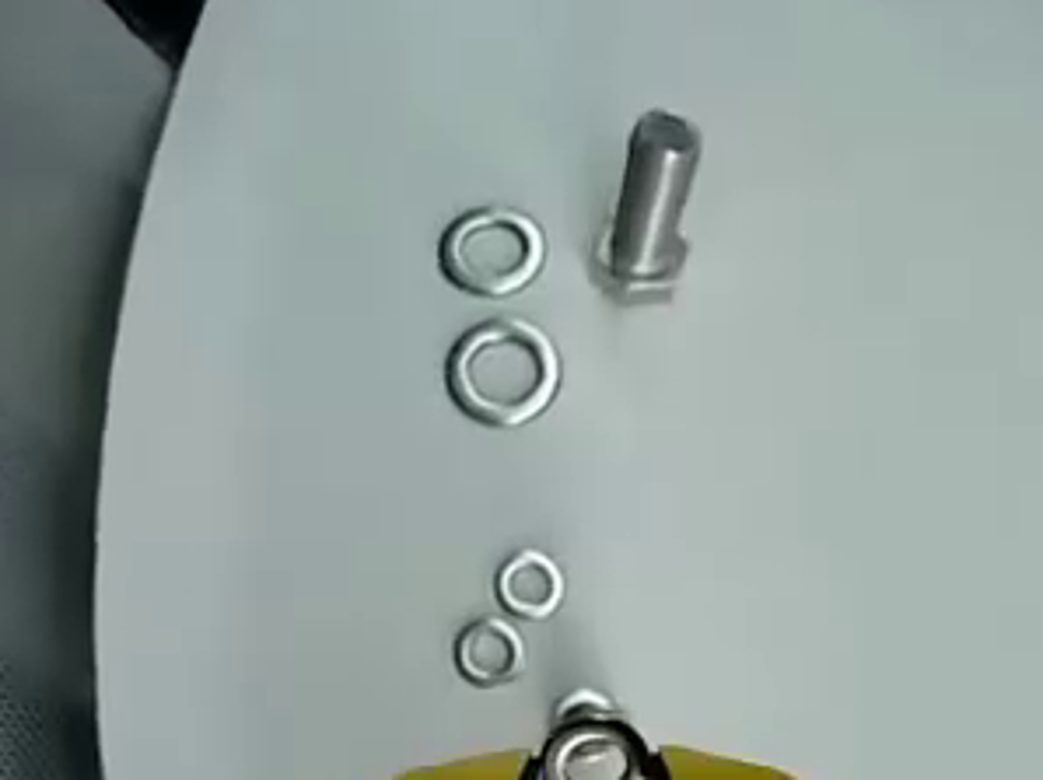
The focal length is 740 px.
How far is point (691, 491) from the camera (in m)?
0.218
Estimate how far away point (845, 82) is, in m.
0.296
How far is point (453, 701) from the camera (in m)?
0.192
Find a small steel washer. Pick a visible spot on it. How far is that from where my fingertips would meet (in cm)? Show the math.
Where the fingertips would meet: at (622, 728), depth ≈ 12.8 cm
Small steel washer: at (474, 222), depth ≈ 25.1 cm
Ahead = object depth − fingertip depth = 25.1 − 12.8 = 12.3 cm
Right of the fingertips ≈ -4.2 cm
Down from the fingertips ≈ -12.6 cm
Straight-line distance = √(ahead² + right² + down²) = √(12.3² + (-4.2)² + (-12.6)²) = 18.1 cm
